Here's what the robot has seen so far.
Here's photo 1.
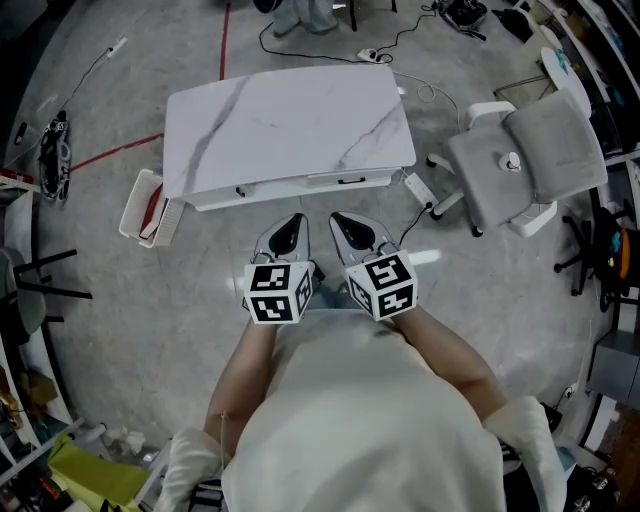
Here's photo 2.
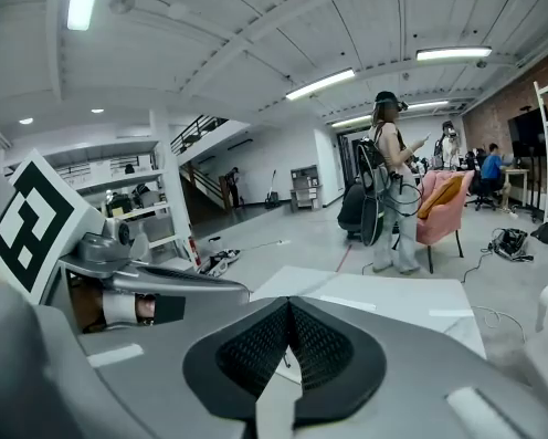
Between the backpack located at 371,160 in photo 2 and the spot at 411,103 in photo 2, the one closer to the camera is the backpack located at 371,160 in photo 2.
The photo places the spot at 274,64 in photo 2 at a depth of two hundred four centimetres.
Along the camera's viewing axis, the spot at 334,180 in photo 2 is five hundred thirty-nine centimetres out.
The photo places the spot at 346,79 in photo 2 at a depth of two hundred thirty-seven centimetres.
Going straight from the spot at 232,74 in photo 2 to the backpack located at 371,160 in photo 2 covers two hundred fifty-eight centimetres.
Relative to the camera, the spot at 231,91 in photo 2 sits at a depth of two hundred sixty-four centimetres.
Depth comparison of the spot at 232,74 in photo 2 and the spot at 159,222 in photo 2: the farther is the spot at 232,74 in photo 2.
